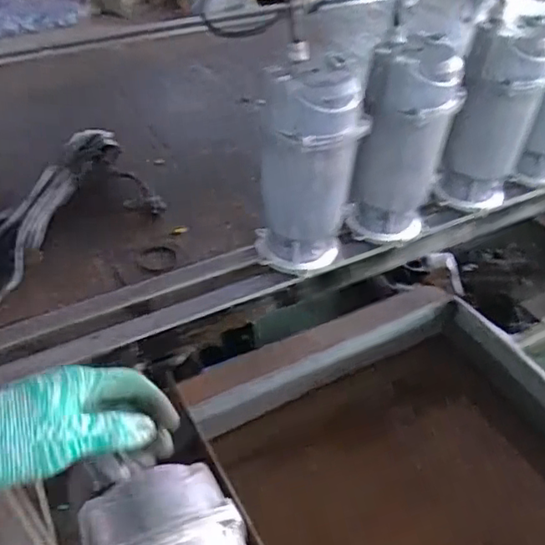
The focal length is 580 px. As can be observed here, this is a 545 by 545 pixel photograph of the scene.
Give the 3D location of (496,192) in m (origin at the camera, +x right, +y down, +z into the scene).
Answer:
(0.391, -0.139, 1.010)

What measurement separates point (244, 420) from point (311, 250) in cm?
27.5

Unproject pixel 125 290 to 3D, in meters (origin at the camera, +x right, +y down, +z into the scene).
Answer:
(-0.215, 0.026, 0.841)

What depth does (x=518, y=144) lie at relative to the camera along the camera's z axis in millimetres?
946

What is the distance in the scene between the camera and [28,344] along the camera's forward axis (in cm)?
76.9

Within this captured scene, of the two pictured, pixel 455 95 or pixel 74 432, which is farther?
pixel 455 95

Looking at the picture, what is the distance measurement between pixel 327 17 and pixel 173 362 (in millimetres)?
1299

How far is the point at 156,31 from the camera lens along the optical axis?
166.9cm

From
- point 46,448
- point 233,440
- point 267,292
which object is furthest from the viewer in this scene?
point 267,292

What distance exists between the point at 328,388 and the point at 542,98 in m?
0.55

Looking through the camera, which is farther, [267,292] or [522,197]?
[522,197]

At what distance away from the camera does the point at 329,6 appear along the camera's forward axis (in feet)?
5.76

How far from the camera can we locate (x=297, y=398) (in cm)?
81.1

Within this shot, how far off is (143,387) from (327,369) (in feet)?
1.38

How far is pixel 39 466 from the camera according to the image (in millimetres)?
373

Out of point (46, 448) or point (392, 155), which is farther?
point (392, 155)

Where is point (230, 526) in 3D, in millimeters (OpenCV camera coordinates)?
(-35, 209, 471)

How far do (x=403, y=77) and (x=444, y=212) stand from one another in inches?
12.33

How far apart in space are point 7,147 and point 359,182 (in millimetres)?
738

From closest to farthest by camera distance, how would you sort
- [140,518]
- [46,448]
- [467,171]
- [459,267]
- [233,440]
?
[46,448]
[140,518]
[233,440]
[467,171]
[459,267]

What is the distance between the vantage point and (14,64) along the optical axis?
4.887 ft

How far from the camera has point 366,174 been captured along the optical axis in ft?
2.79

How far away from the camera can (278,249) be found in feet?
2.92
